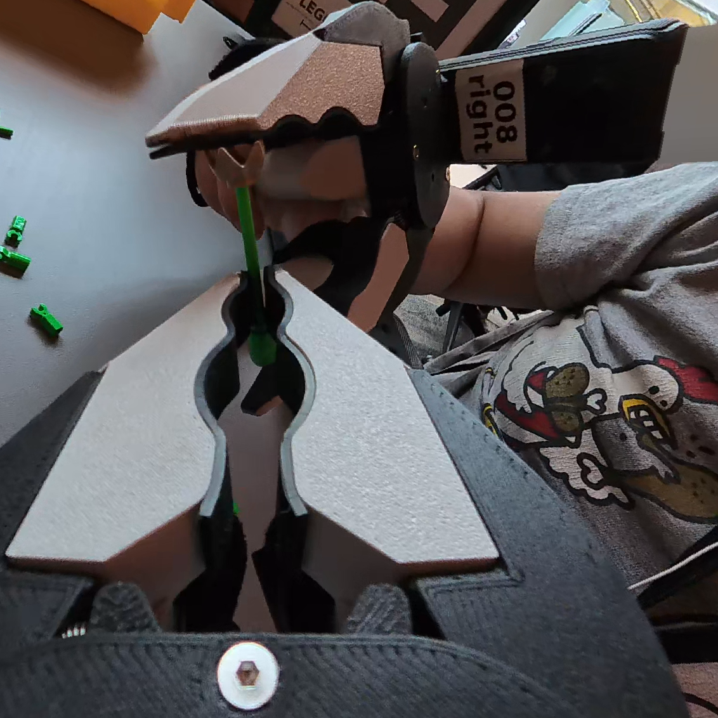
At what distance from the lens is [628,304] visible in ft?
1.181

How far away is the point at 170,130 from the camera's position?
0.332 feet

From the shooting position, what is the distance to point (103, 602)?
0.188ft

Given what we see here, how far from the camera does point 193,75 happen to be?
16.42 inches

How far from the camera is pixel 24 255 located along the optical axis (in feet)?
0.648

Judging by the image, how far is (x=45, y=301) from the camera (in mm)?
194

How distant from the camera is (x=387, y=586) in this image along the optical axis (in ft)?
0.217

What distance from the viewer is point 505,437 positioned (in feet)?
1.208

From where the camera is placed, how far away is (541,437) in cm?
35.0

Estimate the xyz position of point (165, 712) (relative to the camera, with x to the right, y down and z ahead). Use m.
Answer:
(-0.019, 0.033, 0.048)
